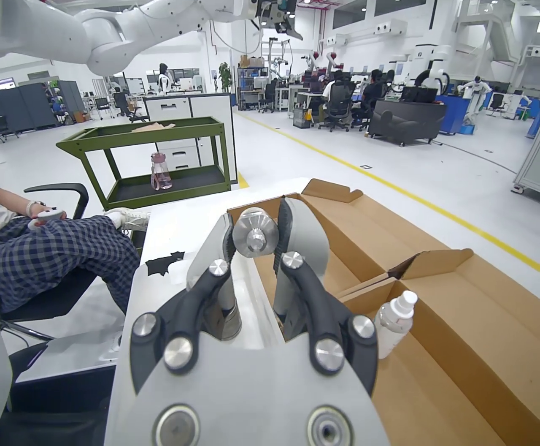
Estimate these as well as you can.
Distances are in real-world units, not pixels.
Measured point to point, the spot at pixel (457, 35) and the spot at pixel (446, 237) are 19.7 feet apart.
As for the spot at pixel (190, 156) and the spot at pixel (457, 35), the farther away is the spot at pixel (457, 35).
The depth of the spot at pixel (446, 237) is 4.5 feet.
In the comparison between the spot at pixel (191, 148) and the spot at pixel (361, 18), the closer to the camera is the spot at pixel (191, 148).
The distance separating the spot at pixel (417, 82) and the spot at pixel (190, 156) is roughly 12.2 feet.
